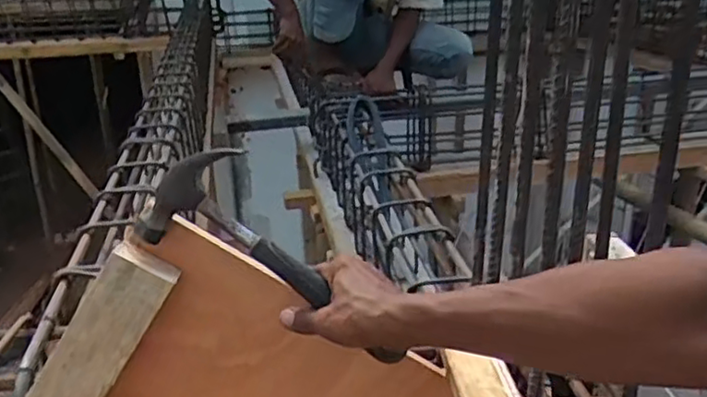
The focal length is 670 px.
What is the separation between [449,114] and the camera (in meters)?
1.96

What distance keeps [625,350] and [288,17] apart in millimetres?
1590

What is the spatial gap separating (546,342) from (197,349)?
333mm

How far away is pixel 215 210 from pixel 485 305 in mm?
244

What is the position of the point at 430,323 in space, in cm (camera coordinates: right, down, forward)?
(5.6, 9.1, 48.7)

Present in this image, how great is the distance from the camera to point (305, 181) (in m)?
2.46

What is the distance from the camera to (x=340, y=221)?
1647 mm

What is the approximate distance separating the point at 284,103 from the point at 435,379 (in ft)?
7.87

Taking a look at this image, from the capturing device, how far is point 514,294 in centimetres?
44.6

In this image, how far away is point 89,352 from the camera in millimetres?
578

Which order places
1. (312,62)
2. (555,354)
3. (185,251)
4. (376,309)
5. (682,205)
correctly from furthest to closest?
(682,205)
(312,62)
(185,251)
(376,309)
(555,354)

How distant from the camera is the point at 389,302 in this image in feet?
1.68

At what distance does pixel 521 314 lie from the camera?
0.44m

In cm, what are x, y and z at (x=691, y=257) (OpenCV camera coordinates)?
(18.7, 3.2, 37.1)

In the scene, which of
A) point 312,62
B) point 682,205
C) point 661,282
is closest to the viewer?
point 661,282

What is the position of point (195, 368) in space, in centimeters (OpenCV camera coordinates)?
(-14.8, 15.9, 62.7)

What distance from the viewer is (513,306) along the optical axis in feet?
1.45

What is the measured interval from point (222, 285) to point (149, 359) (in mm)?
103

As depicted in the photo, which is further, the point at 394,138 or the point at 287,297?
the point at 394,138

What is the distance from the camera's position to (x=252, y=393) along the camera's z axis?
0.64 metres

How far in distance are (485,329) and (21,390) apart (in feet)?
1.51

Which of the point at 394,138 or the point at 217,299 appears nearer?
the point at 217,299

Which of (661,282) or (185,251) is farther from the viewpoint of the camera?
(185,251)
